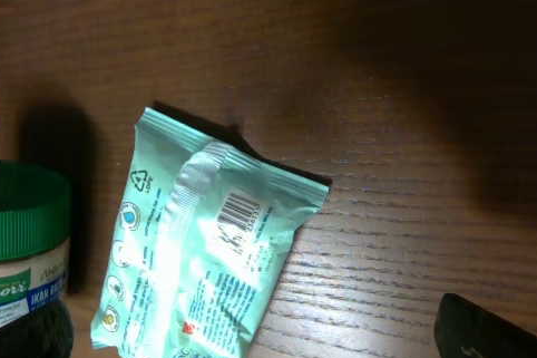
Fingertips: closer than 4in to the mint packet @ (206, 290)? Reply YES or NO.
YES
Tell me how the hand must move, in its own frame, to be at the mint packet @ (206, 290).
left: 0.7in, down: 1.0in, forward: 1.9in
